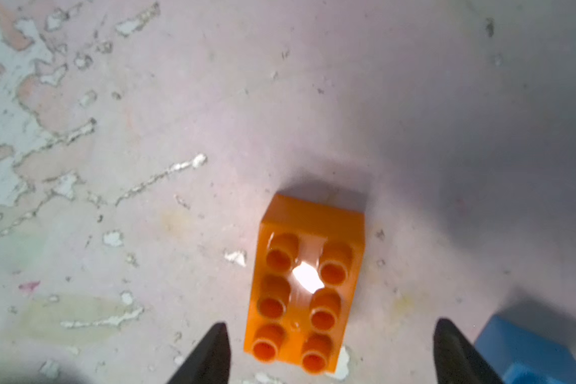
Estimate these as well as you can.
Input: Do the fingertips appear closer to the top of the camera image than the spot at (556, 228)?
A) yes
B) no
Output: B
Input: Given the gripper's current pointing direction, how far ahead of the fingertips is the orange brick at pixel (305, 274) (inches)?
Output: 0.5 in
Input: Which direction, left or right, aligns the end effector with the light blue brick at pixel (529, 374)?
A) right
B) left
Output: A
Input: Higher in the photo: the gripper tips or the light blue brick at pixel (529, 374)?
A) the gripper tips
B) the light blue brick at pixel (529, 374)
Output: A
